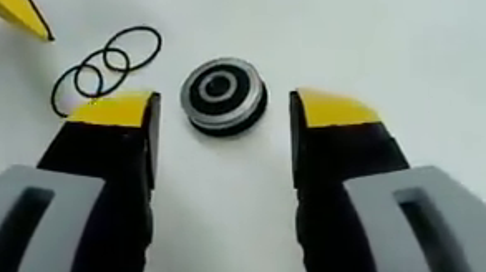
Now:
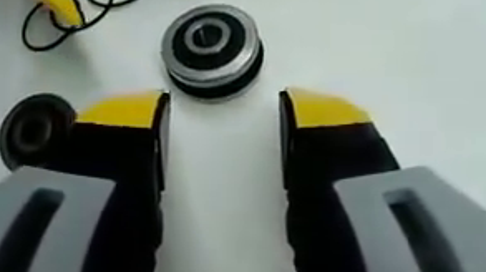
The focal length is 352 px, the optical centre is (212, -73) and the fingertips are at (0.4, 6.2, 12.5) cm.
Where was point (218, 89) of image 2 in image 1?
[229, 129]
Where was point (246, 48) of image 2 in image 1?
[251, 92]
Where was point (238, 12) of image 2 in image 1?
[241, 62]
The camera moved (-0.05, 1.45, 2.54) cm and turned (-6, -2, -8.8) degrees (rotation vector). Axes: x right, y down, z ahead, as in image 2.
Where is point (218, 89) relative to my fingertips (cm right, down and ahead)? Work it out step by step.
Match in image 1: (229, 129)
Lens distortion: too large to triangulate
Estimated depth: about 12.9 cm
Right of the camera: about 0.2 cm
Down from the camera: about 6.4 cm
From the fingertips = (right, down, depth) - fingertips = (0.2, 6.4, 12.9) - (0.4, 6.2, 12.5) = (-0.2, 0.2, 0.4) cm
Would the fingertips close on that exact spot? yes
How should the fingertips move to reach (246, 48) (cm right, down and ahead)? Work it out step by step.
Match in image 1: (251, 92)
Lens distortion: too large to triangulate
Estimated depth: about 13.3 cm
Right of the camera: about 1.3 cm
Down from the camera: about 4.8 cm
From the fingertips = (right, down, depth) - fingertips = (1.3, 4.8, 13.3) - (0.4, 6.2, 12.5) = (0.9, -1.4, 0.8) cm
Would the fingertips close on that exact spot? maybe
